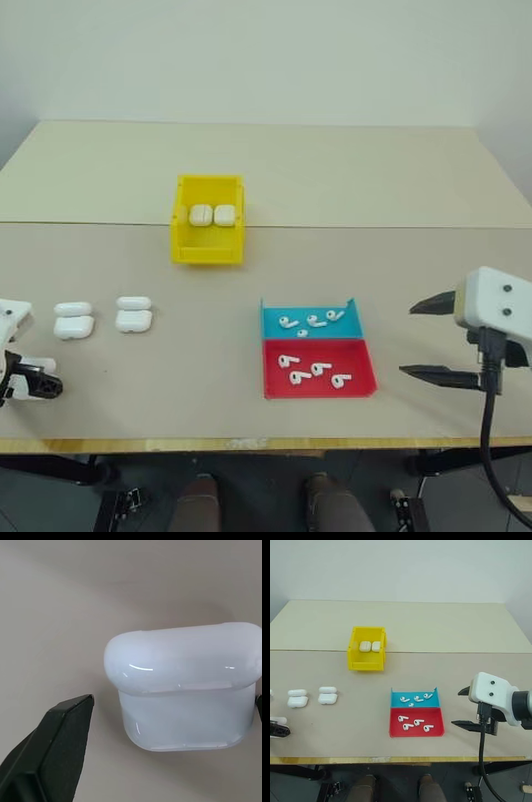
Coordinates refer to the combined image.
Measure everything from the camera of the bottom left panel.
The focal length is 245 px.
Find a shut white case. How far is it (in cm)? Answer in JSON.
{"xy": [186, 674], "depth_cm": 7.3}
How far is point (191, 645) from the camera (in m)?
0.073
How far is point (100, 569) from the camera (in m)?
0.090
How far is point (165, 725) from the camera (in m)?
0.092
